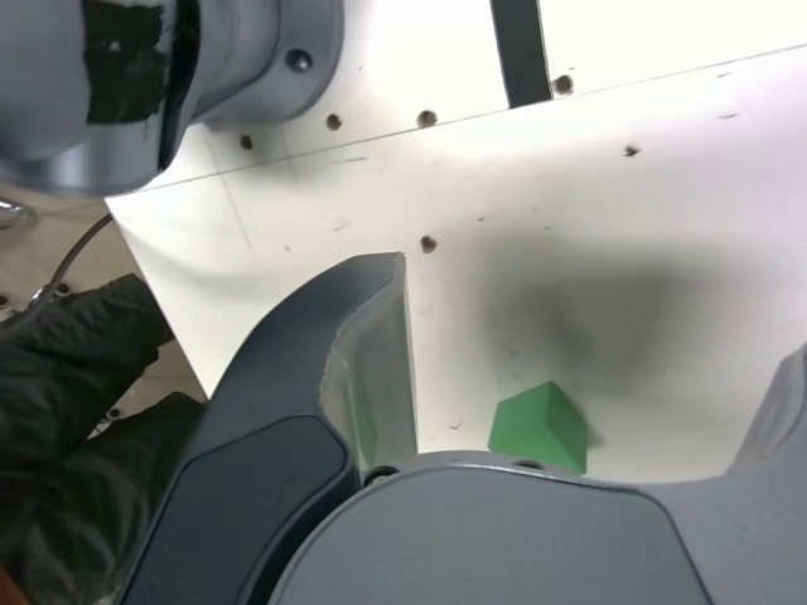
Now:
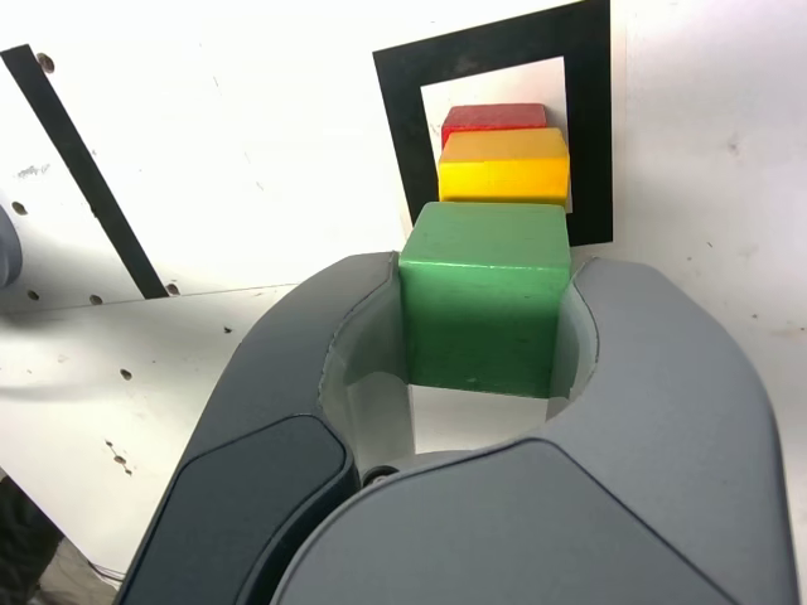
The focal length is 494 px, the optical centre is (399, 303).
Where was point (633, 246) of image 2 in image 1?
out of view
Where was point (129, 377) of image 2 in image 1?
[431, 248]
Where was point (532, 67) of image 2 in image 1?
out of view
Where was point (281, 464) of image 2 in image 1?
on the gripper
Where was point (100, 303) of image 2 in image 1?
[432, 123]
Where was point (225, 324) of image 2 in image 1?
[630, 141]
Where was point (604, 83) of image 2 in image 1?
out of view
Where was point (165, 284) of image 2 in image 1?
[555, 76]
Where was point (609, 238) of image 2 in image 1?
out of view
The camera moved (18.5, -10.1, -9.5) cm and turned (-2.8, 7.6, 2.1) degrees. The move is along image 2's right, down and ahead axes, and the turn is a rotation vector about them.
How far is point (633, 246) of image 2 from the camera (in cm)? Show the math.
Same point in image 1: out of view, so can't triangulate
Depth by eye ≈ 24.1 cm
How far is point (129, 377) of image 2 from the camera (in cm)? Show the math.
Same point in image 1: (431, 248)
Lens distortion: small
Without the rotation = (431, 248) rotated by (2.8, -7.6, -2.1) degrees = (363, 223)
Parallax in x = 363 - 129 = 234 px
Pixels from centre = 363 - 399 = -36 px
Depth = (focal length * move right - pixels from centre * move ahead) / parallax = (494 * 18.5 - (-36) * (-9.5)) / 234 = (9139 - 342) / 234 = 8797 / 234 = 37.6 cm
